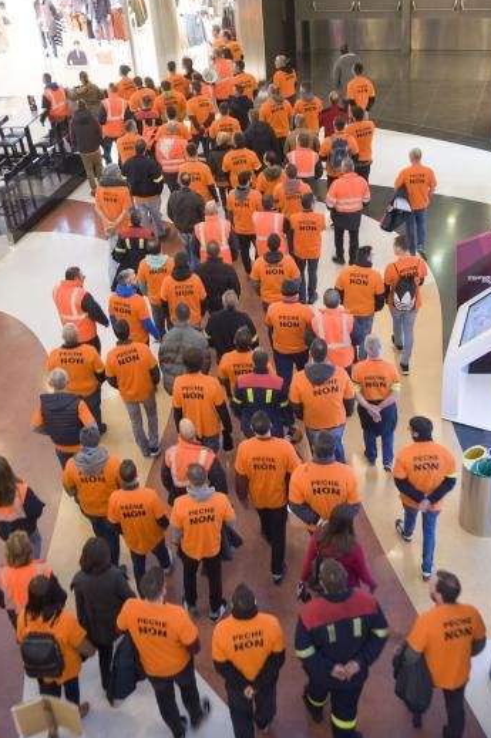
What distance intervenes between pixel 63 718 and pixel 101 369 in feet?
12.1

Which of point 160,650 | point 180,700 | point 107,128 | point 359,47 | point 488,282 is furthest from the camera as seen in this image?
point 359,47

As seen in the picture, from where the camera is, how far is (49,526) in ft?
25.1

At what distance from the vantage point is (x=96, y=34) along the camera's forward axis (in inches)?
702

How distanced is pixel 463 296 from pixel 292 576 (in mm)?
4084

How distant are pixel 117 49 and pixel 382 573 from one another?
47.6ft

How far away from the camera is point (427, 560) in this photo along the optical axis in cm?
654

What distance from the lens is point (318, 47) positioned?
75.2 feet

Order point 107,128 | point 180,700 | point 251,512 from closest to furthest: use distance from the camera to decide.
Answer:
point 180,700, point 251,512, point 107,128

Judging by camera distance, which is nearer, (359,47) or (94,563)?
(94,563)

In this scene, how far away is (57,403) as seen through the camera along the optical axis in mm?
6929

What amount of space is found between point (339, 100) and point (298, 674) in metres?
9.51

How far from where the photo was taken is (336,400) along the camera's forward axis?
268 inches

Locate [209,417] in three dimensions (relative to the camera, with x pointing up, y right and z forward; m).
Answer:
(-0.39, -0.29, 6.89)

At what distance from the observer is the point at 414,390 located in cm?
887

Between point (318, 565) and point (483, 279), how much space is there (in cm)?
474

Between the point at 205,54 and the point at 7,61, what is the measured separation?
4.29 meters

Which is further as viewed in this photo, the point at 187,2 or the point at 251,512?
the point at 187,2

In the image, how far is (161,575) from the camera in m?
4.89

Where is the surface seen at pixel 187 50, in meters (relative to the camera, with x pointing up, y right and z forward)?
(6.90, -1.26, 18.32)

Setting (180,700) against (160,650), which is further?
(180,700)

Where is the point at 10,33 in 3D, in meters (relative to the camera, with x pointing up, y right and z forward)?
(7.15, -5.00, 18.01)

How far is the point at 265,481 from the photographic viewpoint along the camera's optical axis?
6.14m
